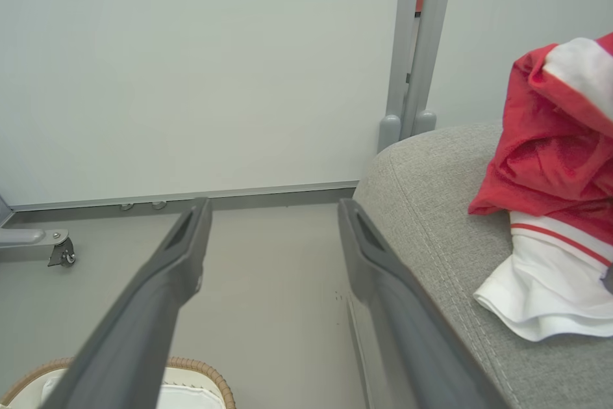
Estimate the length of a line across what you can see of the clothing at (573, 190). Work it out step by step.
Physical span ≈ 15.8 cm
Opposite edges: (573, 39), (573, 333)
Span in pixels = 333 - 39 = 294 px
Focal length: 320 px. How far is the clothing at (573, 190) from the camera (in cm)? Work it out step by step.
Depth = focal length * physical span / span in pixels = 320 * 15.8 / 294 = 17.2 cm
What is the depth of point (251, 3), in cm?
52.1
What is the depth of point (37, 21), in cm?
54.1
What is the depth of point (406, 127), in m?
0.645
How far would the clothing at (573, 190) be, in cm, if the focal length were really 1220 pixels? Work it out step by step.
Depth = focal length * physical span / span in pixels = 1220 * 15.8 / 294 = 65.6 cm
